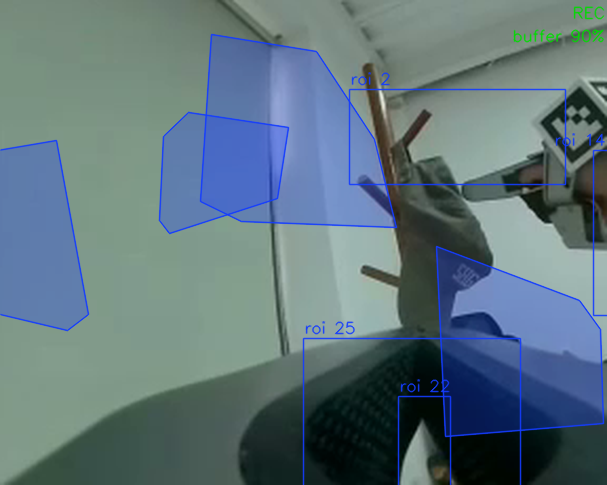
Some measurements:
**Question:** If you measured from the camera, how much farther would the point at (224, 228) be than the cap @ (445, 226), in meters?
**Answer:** ~0.79 m

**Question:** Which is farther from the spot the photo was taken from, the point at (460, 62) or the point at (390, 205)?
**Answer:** the point at (460, 62)

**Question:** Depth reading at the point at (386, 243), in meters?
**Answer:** ~1.65 m

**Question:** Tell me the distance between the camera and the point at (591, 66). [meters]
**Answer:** ~1.37 m

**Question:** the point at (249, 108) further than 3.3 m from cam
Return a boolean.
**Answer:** false

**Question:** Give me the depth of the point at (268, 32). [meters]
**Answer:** ~1.49 m

